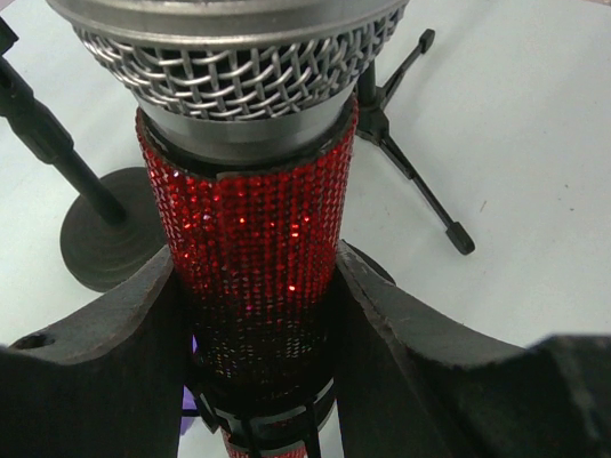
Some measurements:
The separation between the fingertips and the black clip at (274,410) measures 1.8 in.
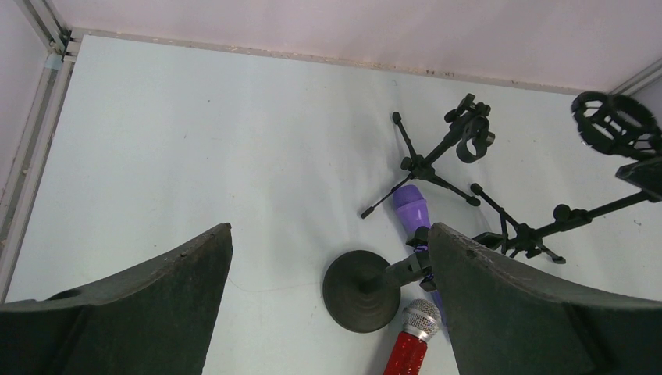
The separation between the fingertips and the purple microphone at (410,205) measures 14.3 in.
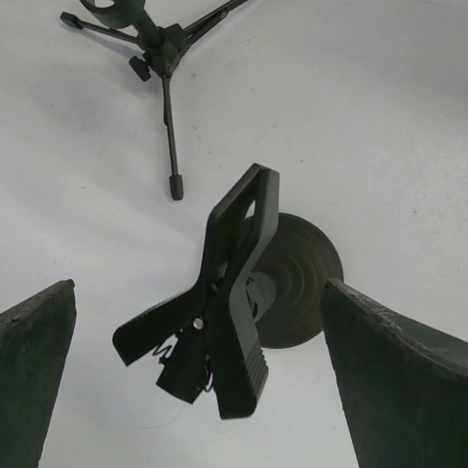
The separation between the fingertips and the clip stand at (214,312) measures 0.9 in.
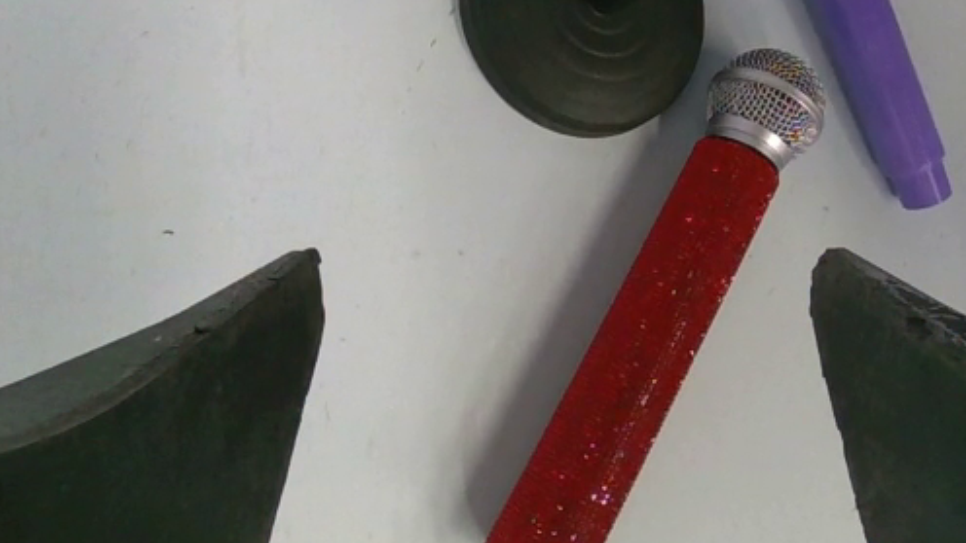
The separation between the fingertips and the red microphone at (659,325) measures 7.0 in.
